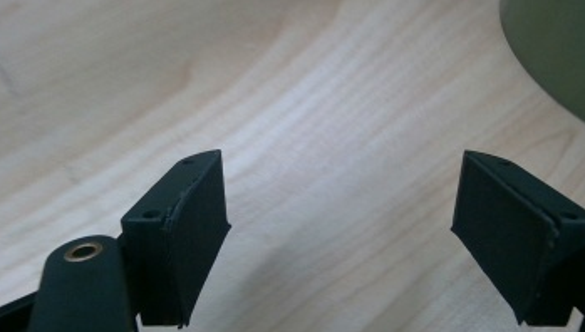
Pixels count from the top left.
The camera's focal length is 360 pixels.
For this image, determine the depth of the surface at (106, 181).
Its depth is about 13.8 cm.

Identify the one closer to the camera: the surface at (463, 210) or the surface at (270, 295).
The surface at (463, 210) is the nearer one.

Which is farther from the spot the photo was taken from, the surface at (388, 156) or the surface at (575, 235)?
The surface at (388, 156), I'd say.

